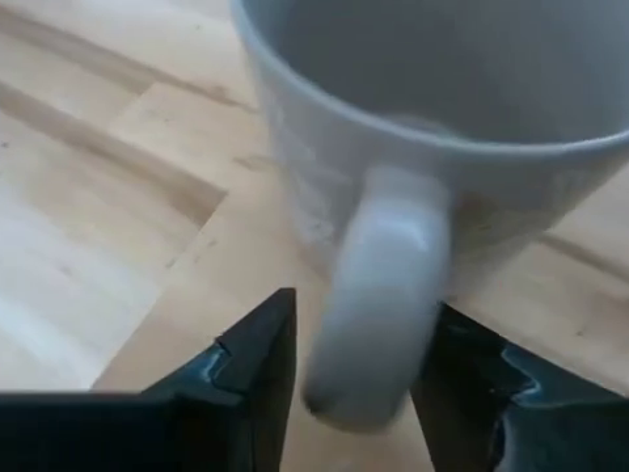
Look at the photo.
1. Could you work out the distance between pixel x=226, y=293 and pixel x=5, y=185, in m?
0.118 metres
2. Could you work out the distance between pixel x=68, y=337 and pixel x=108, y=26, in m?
0.183 metres
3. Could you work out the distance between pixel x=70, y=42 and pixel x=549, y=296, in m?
0.274 metres
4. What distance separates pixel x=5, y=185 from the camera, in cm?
18.9 centimetres
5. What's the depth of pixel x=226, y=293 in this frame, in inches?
6.5 inches
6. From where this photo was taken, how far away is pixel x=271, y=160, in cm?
19.8 centimetres
